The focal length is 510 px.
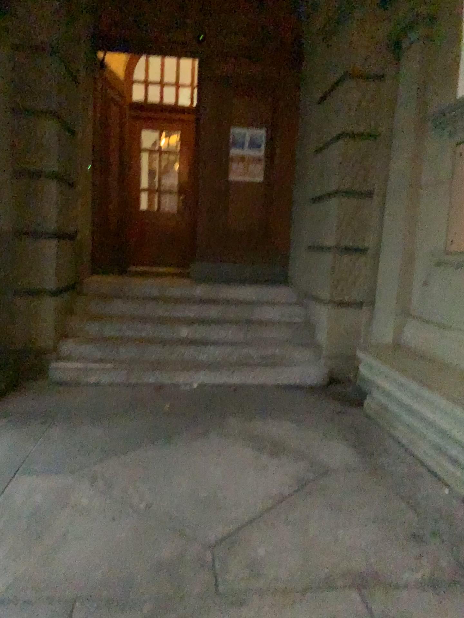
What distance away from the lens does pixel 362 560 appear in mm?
1999

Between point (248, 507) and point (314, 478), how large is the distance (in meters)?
0.48

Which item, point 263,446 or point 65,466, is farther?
point 263,446

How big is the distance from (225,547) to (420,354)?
217cm

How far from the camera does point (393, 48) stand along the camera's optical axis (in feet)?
14.6

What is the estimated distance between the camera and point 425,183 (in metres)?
4.06

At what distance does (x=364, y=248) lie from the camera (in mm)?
4719

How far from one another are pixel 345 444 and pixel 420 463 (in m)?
0.46

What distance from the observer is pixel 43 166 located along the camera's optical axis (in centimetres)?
436

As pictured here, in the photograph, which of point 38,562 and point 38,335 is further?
point 38,335

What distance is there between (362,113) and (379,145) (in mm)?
318

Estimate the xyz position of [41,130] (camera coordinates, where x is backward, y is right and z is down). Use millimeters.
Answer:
(-4340, -1611, -1459)

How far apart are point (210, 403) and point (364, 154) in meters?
2.63

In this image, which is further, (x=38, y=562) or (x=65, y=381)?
(x=65, y=381)

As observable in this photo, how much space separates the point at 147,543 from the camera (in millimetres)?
2045

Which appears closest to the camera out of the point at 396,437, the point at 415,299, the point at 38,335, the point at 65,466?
the point at 65,466

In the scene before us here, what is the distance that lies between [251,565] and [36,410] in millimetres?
2153

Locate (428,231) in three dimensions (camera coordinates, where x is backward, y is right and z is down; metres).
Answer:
(-4.00, 1.54, -0.55)

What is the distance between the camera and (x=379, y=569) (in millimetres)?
1944

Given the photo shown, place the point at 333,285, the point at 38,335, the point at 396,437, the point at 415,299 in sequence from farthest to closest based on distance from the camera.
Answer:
the point at 333,285, the point at 38,335, the point at 415,299, the point at 396,437

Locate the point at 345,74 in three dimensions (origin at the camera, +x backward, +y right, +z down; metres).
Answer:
(-4.65, 1.04, -2.07)

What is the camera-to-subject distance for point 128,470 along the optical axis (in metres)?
2.68

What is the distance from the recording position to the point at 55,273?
4496 millimetres
